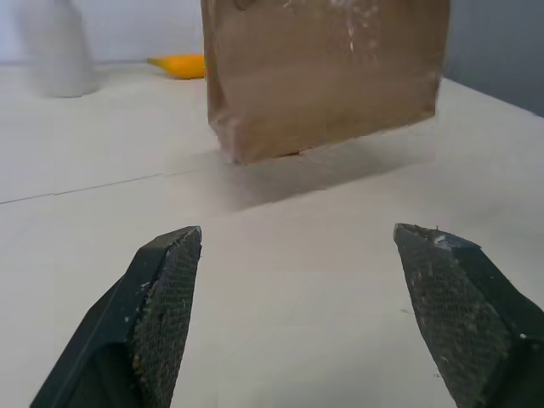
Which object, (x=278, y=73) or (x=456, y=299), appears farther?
(x=278, y=73)

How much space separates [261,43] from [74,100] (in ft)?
1.249

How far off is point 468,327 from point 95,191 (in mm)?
330

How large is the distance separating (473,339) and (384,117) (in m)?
0.283

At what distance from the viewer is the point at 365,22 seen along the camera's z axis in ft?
0.866

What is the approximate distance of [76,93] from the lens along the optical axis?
0.510m

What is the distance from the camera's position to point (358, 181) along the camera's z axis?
36.4cm

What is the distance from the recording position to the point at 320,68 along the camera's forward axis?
0.884 ft

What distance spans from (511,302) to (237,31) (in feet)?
0.763

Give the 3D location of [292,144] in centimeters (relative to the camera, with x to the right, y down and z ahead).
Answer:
(1.8, -5.2, 29.3)

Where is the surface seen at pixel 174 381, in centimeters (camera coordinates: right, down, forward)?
(-2.2, 4.0, 7.5)

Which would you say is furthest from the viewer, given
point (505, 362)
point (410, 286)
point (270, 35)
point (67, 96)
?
point (67, 96)

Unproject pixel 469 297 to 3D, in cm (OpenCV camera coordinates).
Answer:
(3.9, 1.8, 6.6)

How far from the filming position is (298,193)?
339mm

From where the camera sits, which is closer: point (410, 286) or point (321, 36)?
point (410, 286)

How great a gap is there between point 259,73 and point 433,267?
0.700 ft

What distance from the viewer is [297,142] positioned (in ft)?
0.965

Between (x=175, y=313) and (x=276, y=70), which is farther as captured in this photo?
(x=276, y=70)

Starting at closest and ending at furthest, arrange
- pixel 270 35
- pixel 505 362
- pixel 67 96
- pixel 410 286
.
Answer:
pixel 505 362, pixel 410 286, pixel 270 35, pixel 67 96

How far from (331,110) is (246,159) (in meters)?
0.086

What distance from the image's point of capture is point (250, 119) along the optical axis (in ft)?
0.885

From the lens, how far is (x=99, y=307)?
6.5 cm

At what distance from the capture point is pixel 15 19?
437 mm
